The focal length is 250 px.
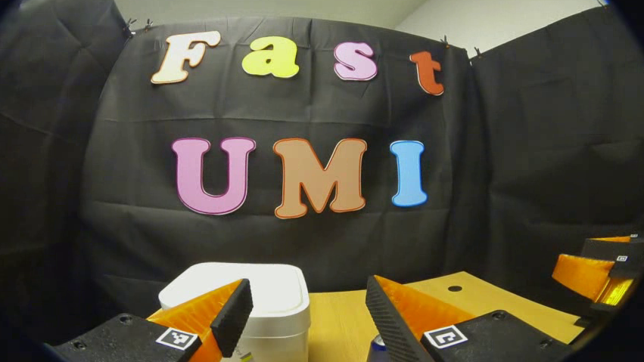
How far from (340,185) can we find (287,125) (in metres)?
0.30

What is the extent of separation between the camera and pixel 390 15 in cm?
160.7

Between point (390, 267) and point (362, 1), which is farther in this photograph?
point (362, 1)

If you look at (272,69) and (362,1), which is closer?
(272,69)

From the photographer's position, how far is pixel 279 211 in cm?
78.4

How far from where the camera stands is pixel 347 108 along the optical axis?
2.731ft

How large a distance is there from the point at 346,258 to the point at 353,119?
57.3cm

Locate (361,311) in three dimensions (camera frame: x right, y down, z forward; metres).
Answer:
(0.121, 0.444, 0.611)

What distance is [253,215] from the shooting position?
2.534 feet

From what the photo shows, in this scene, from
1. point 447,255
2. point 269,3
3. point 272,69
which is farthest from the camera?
point 269,3

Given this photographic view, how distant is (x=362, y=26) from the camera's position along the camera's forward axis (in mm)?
872

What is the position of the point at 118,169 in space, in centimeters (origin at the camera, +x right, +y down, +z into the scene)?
(-75.0, -3.2, 65.0)

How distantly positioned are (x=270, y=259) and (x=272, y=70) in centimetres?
78.0

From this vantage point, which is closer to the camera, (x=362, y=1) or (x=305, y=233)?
(x=305, y=233)

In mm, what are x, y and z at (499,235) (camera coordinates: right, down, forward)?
(786, 287, 821)

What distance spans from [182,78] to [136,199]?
0.54 m

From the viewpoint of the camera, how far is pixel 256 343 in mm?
225

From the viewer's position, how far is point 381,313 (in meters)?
0.11

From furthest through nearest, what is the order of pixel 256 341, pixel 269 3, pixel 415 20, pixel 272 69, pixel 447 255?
pixel 415 20
pixel 269 3
pixel 447 255
pixel 272 69
pixel 256 341

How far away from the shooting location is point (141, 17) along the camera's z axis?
609mm

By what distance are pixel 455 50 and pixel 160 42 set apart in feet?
4.72

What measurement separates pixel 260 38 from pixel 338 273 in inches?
42.82

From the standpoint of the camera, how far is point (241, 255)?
76.2 centimetres
